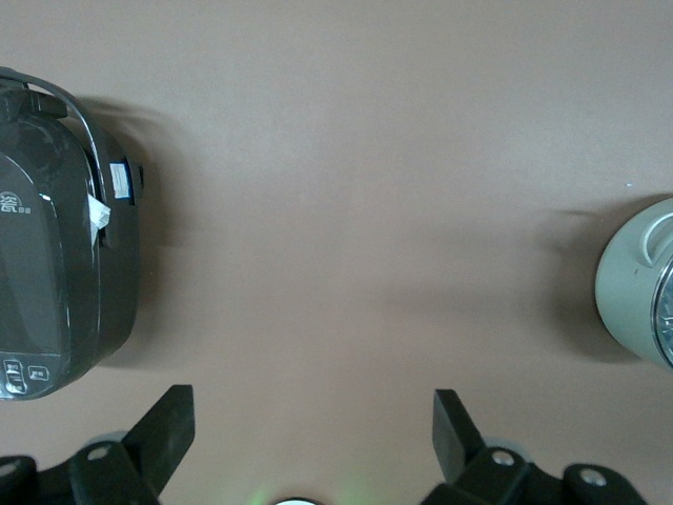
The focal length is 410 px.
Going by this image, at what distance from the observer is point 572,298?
622 mm

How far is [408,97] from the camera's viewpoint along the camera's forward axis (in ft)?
1.89

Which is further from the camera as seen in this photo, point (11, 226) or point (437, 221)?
point (437, 221)

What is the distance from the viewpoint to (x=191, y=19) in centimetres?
56.5

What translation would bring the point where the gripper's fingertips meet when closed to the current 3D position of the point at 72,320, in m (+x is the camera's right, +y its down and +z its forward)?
(-0.299, 0.011, 0.303)

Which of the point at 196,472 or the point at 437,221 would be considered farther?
the point at 196,472

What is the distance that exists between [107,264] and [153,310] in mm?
169

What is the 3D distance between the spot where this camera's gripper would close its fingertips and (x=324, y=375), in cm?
51.3

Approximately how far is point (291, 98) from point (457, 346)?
45.3 centimetres

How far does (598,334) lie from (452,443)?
24.78 inches

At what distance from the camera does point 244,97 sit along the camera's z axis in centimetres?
58.3

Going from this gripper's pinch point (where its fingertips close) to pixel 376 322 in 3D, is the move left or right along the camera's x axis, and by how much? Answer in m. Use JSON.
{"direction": "right", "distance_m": 0.069}

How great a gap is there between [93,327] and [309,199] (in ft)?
1.08

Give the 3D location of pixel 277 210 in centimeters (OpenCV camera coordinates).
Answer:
(-9.4, -6.9, 61.3)

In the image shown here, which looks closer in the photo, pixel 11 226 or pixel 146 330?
pixel 11 226

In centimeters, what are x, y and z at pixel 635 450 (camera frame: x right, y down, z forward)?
(48.7, 31.9, 66.6)

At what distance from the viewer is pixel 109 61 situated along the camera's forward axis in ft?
1.90

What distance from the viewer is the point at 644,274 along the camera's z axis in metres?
0.50

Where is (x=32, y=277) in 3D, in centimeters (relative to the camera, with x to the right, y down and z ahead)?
(-34.4, 2.3, 45.1)

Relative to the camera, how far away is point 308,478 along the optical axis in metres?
0.70

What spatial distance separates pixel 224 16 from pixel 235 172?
0.21 metres

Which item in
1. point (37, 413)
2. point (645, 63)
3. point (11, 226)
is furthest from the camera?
point (37, 413)

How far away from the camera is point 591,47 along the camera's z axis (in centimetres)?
55.5

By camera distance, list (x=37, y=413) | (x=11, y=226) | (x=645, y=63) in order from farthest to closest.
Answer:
1. (x=37, y=413)
2. (x=645, y=63)
3. (x=11, y=226)

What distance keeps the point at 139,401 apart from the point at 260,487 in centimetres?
25.6

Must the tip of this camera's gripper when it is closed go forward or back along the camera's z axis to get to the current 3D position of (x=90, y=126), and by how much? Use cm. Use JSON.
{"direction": "forward", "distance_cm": 29.9}

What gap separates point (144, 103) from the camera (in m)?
0.59
